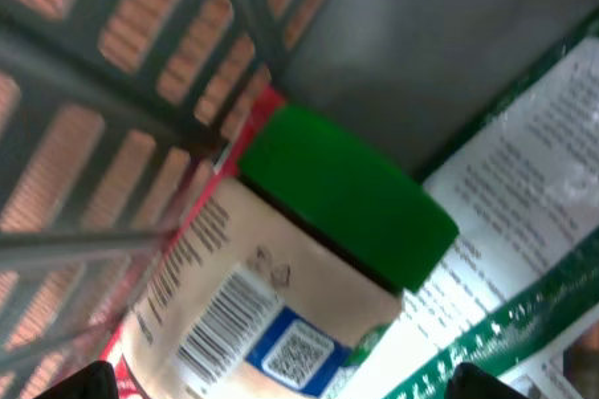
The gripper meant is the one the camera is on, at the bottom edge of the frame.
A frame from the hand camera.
<question>Figure out the three-component gripper-frame offset to the green-lidded jar at (288, 260).</question>
<answer>Right by 0.1 in, up by 0.9 in and forward by 0.6 in.</answer>
